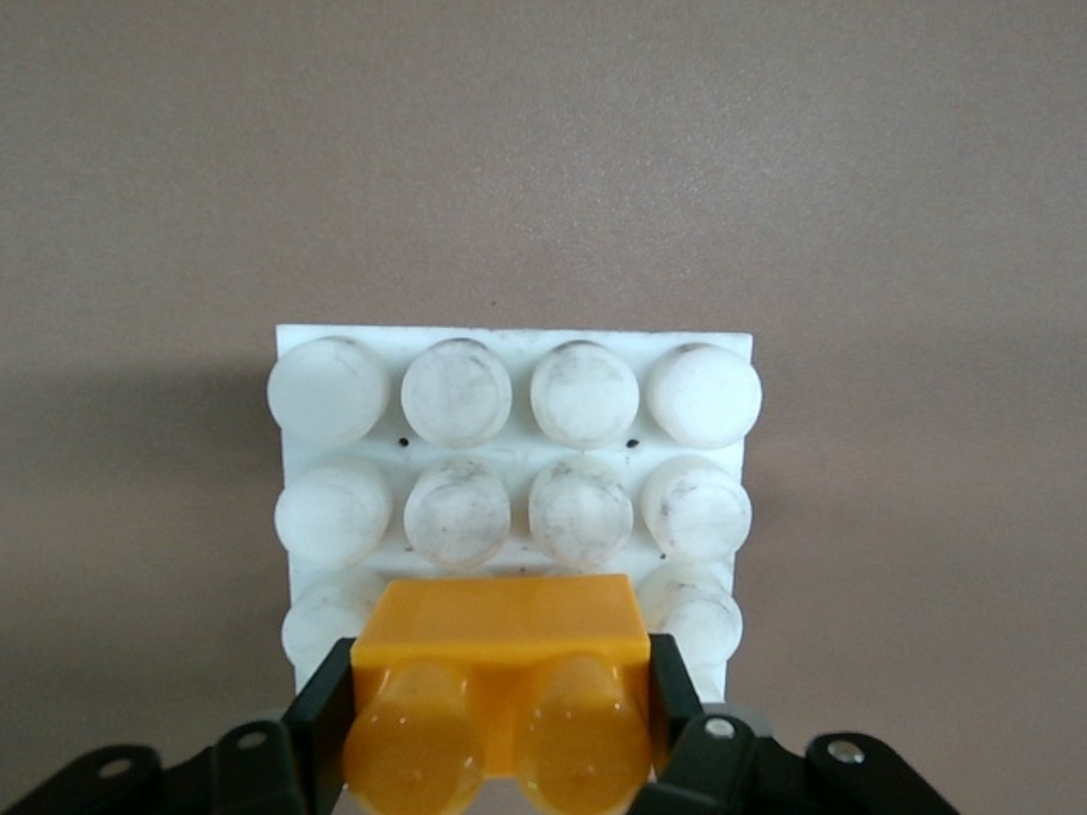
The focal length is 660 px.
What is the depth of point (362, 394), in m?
0.161
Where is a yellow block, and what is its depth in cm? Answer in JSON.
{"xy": [488, 678], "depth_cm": 13.7}
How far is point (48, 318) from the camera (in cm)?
17.2
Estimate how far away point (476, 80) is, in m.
0.170
